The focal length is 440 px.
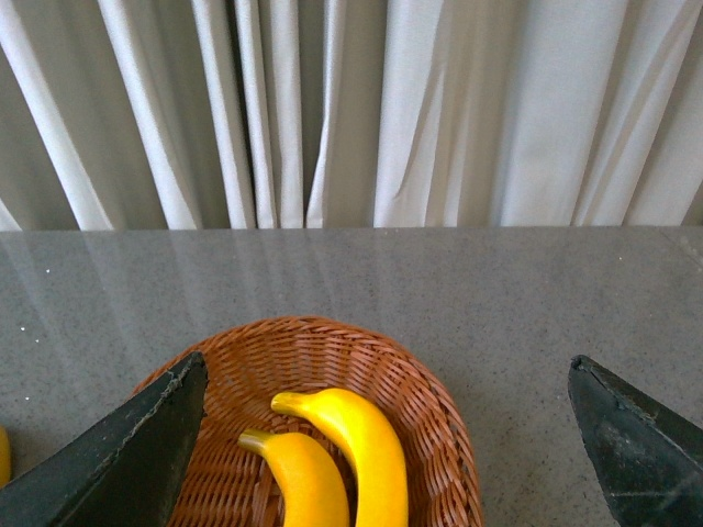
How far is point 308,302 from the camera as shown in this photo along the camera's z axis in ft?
1.66

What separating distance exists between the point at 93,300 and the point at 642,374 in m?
0.59

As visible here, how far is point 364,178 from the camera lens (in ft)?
2.05

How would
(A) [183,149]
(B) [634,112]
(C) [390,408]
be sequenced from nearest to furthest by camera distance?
(C) [390,408] → (B) [634,112] → (A) [183,149]

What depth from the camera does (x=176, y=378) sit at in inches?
3.36

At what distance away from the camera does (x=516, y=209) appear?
0.63 m

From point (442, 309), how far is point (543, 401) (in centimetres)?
14.7

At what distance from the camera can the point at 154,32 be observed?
524 mm

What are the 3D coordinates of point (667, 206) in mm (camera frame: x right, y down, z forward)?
(451, -88, 619)

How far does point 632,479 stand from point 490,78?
1.801 feet

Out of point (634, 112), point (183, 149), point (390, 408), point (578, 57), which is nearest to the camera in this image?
point (390, 408)

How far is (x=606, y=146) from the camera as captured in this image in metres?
0.56

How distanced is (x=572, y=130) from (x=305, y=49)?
34.6cm

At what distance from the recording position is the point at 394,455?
277 millimetres

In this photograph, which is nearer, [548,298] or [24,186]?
[548,298]

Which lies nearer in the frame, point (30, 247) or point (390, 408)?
point (390, 408)

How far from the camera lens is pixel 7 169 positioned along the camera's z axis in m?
0.62

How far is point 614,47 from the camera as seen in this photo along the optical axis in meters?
0.48

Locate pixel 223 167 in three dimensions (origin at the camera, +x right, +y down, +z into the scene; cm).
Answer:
(-17.8, -14.1, 60.7)

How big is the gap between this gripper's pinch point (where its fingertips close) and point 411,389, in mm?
236

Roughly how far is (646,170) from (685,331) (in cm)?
24.9

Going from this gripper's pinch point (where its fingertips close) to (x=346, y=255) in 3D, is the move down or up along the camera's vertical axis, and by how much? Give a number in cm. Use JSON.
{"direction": "up", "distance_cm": 4.1}

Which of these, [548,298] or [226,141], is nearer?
[548,298]

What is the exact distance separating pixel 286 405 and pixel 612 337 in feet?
1.11

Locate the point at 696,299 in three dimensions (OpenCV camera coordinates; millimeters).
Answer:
(395, 35, 496)

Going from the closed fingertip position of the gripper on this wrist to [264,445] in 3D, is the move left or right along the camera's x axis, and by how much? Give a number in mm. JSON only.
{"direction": "left", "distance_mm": 71}

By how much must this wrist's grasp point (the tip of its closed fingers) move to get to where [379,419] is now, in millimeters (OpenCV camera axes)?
(11, 82, 200)
